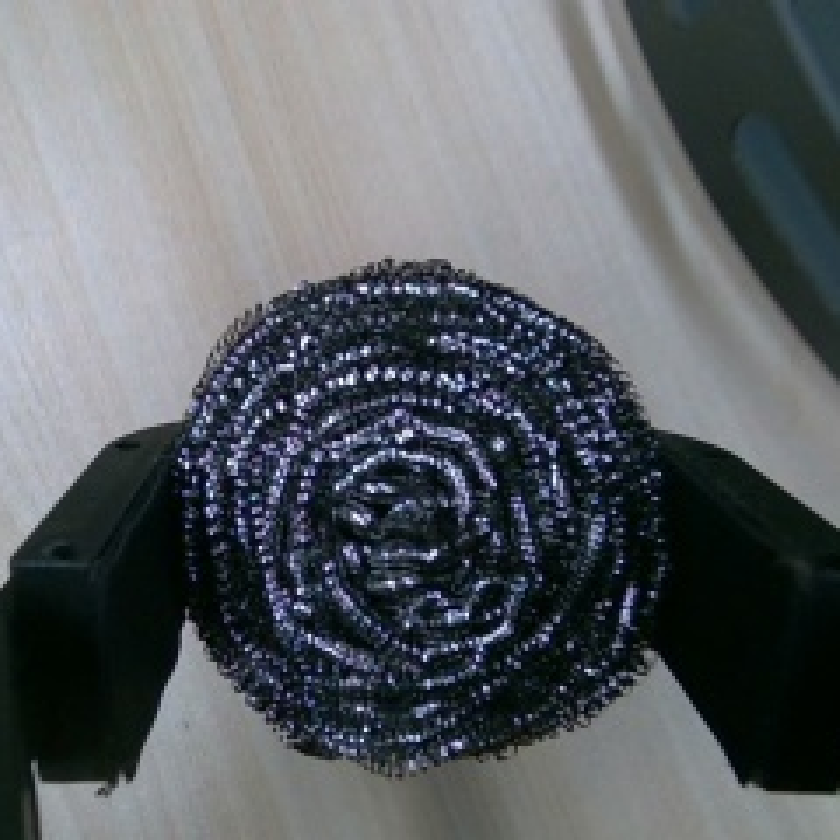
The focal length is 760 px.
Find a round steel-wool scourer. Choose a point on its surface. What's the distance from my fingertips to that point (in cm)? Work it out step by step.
Where the fingertips would meet: pixel (394, 463), depth ≈ 11.2 cm
Round steel-wool scourer: pixel (421, 474), depth ≈ 8.0 cm
Ahead = object depth - fingertip depth = 8.0 - 11.2 = -3.2 cm
Right of the fingertips ≈ 0.0 cm
Down from the fingertips ≈ -0.1 cm
Straight-line distance = sqrt(ahead^2 + right^2 + down^2) = sqrt((-3.2)^2 + 0.0^2 + (-0.1)^2) = 3.2 cm
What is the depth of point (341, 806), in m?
0.155
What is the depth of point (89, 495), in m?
0.080
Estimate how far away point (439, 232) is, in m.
0.159
